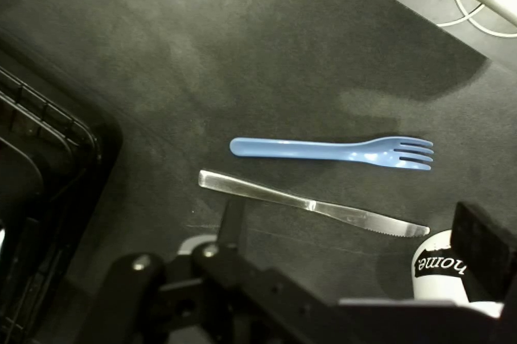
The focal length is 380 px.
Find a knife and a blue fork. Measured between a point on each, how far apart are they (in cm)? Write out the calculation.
Knife: at (312, 205), depth ≈ 35.3 cm
Blue fork: at (312, 150), depth ≈ 32.6 cm
Difference across the image ≈ 5.0 cm
Depth difference = 35.3 − 32.6 = 2.7 cm
Straight-line distance = √(difference across the image² + depth difference²) = √(5.0² + 2.7²) = 5.7 cm
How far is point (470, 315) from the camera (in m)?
0.091
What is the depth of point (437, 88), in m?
0.289
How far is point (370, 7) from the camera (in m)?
0.279
